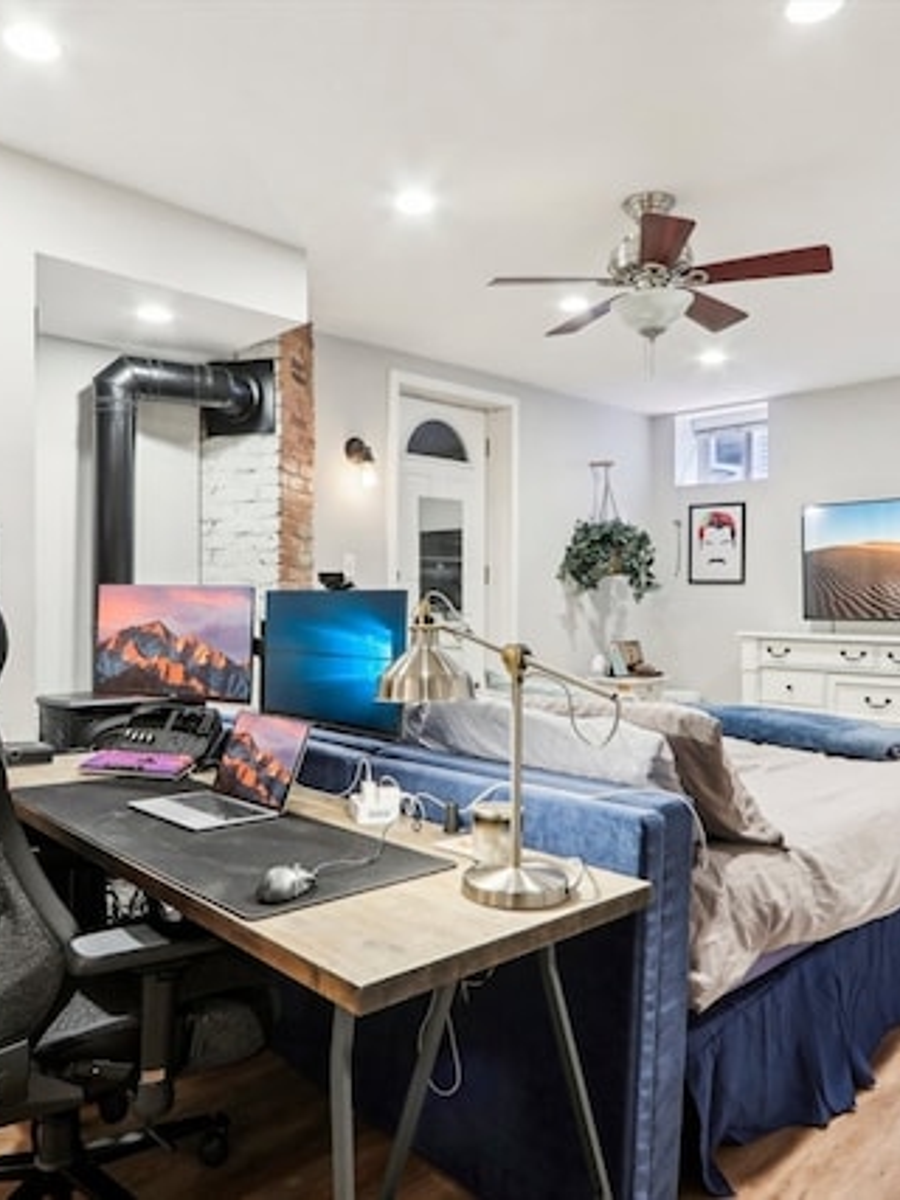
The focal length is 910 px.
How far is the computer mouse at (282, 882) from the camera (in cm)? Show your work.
Edges: (257, 887), (316, 880)
Actual size ≈ 9.6 cm
Apparent size = √((316 - 257)² + (887 - 880)²) = 59 px
Distance from the camera = focal length · actual size / apparent size = 910 · 9.6 / 59 = 148.1 cm
